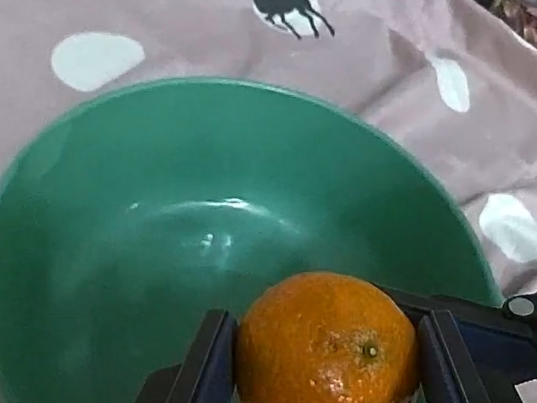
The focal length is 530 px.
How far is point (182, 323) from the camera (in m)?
0.236
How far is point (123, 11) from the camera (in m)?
0.381
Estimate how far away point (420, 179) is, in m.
0.246
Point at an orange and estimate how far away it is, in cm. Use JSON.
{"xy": [324, 346], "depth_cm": 10.1}
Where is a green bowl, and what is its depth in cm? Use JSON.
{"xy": [162, 203], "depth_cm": 26.0}
